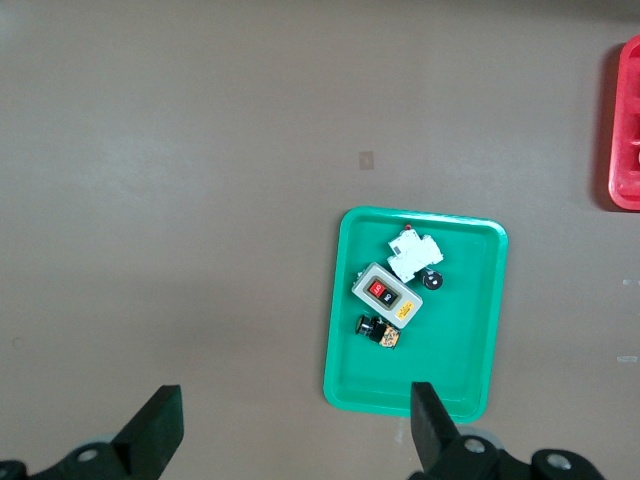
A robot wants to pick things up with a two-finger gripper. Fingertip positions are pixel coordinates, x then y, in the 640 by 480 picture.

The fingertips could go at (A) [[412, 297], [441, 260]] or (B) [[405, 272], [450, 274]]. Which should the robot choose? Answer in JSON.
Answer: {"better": "B", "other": "blocked"}

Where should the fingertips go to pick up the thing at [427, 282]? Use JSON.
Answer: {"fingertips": [[408, 265], [445, 292]]}

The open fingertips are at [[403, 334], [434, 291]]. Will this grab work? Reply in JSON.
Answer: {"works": false, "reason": "slips"}

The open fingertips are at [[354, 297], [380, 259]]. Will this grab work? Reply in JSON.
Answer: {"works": true}

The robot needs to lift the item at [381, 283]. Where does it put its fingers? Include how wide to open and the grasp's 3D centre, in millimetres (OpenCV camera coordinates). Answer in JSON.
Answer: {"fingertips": [[370, 311], [401, 273]], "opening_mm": 77, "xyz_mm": [99, 76, 615]}

